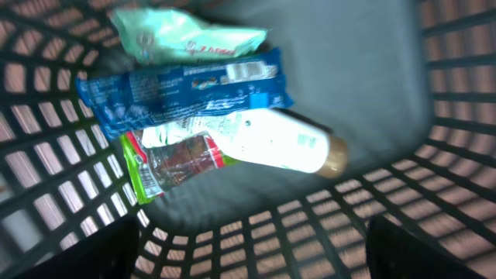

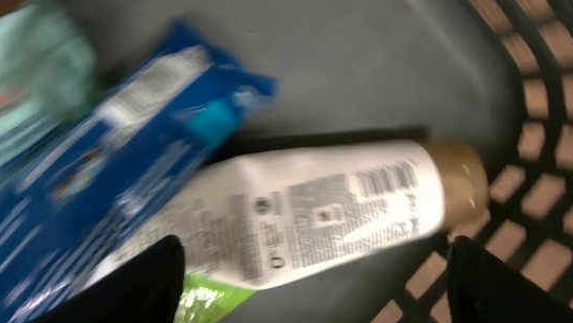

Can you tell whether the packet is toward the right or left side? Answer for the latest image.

Left.

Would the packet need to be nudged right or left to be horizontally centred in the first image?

Right.

